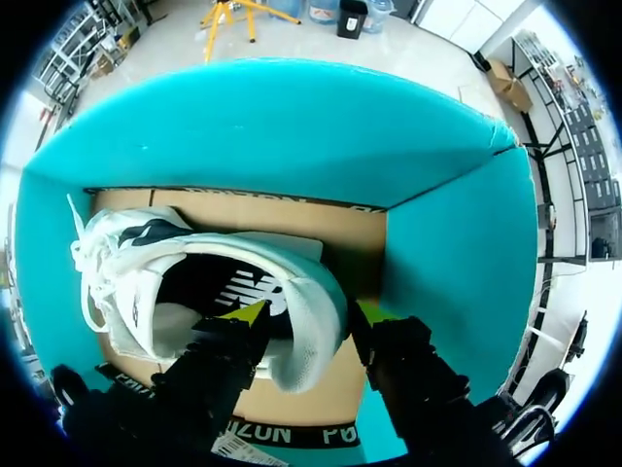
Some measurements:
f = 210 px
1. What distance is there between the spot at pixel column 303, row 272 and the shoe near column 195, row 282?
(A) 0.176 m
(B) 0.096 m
(B)
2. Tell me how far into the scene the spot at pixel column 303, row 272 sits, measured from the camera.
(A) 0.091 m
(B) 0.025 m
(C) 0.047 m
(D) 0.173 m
(A)
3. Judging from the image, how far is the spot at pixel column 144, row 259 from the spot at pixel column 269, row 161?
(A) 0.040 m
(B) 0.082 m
(B)
